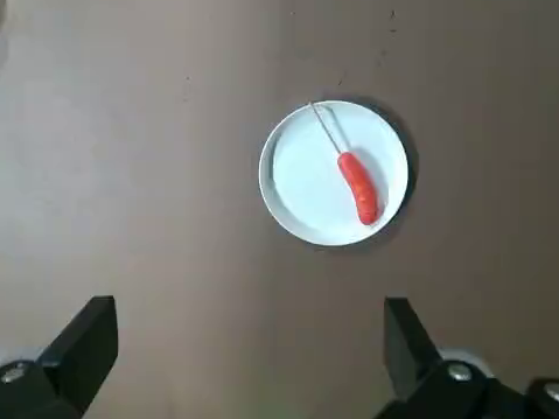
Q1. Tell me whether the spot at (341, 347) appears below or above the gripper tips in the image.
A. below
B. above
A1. A.

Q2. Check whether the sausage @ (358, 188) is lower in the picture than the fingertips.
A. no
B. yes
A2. A.

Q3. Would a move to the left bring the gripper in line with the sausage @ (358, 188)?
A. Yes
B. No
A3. B.

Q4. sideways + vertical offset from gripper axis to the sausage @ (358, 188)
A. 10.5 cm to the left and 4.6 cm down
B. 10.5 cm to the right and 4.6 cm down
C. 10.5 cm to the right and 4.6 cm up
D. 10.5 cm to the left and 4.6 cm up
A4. B.

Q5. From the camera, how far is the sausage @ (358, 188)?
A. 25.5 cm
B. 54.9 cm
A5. B.

